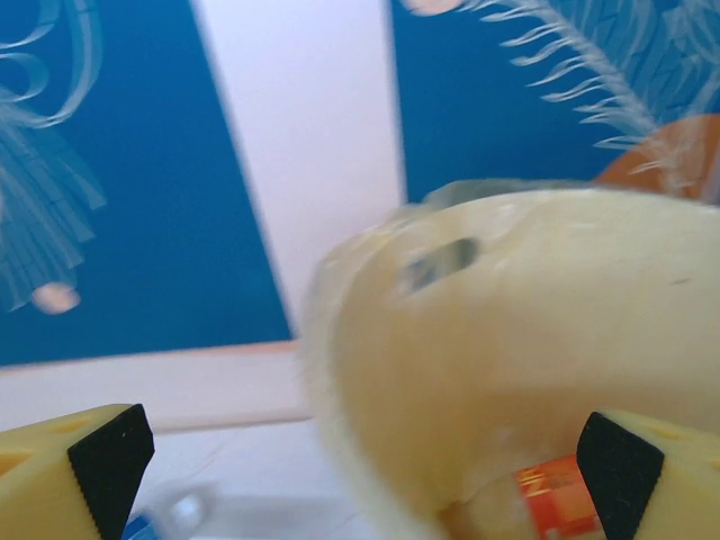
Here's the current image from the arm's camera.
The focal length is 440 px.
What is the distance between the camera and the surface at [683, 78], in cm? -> Maybe 31.1 cm.
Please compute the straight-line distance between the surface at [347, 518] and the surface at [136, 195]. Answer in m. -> 0.360 m
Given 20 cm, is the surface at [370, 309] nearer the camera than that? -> No
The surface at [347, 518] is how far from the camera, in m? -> Depth: 0.435 m.
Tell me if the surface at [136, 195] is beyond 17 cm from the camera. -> Yes
